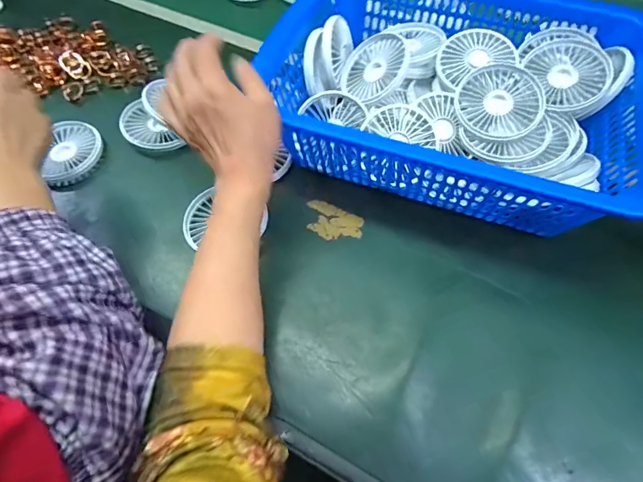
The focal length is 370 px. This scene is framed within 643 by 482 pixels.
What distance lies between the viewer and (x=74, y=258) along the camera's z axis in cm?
26.7

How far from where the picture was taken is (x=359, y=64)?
45.1 centimetres

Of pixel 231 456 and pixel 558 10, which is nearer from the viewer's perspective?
pixel 231 456

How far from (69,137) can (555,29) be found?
585 millimetres

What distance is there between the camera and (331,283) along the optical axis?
37.8 centimetres

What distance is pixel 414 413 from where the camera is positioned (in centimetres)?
32.5

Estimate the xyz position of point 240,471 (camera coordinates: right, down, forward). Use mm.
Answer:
(-47, 134, 220)

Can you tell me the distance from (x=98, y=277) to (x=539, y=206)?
1.192 feet

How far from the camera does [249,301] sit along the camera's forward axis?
31.5 cm

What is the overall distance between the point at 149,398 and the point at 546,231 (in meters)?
0.387

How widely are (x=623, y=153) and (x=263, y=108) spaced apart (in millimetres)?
330

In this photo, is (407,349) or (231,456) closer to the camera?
(231,456)

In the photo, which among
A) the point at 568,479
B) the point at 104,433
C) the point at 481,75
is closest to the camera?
the point at 104,433

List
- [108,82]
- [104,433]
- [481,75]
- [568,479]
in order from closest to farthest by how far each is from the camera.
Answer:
[104,433], [568,479], [481,75], [108,82]

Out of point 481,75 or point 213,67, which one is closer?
point 213,67

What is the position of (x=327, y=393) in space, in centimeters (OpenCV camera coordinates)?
(0.6, 13.7, 33.5)

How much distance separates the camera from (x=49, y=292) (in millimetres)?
240

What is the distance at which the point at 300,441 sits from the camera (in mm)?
317

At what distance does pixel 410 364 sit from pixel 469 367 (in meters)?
0.057

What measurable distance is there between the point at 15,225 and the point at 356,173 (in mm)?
293

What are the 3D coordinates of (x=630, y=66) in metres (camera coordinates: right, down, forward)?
(0.314, -0.177, 0.365)

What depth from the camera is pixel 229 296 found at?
0.299 m

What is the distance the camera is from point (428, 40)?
457 mm
